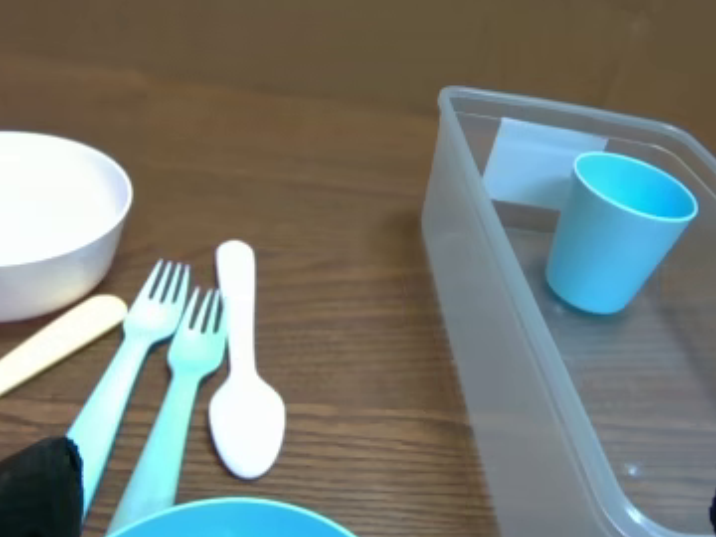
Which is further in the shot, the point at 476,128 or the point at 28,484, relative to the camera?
the point at 476,128

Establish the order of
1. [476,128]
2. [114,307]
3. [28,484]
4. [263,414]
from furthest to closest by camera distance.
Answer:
[476,128], [114,307], [263,414], [28,484]

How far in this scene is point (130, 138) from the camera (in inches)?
18.95

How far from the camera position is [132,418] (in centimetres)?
29.2

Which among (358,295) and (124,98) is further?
(124,98)

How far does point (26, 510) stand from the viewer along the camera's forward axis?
8.5cm

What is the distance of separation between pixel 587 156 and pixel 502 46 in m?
0.237

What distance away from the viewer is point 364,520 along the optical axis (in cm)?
27.4

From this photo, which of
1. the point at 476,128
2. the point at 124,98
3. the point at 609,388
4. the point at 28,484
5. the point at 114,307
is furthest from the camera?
the point at 124,98

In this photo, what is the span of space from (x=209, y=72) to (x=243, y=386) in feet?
1.202

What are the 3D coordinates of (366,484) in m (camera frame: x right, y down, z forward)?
(0.004, 0.095, 0.288)

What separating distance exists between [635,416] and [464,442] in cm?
10.5

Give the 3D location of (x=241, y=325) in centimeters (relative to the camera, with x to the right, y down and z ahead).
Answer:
(-5.9, 2.9, 33.9)

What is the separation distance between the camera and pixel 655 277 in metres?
0.444

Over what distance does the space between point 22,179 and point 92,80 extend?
21.3 cm

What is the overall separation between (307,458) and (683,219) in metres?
0.243

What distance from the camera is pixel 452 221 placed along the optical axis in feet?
1.189

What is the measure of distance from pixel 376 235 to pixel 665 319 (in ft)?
0.670

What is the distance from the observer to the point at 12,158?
0.361 metres

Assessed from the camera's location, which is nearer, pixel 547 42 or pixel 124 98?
pixel 124 98

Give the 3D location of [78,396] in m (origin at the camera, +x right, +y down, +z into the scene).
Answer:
(-0.123, 0.056, 0.296)

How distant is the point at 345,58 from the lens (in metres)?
0.582

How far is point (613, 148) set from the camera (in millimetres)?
435
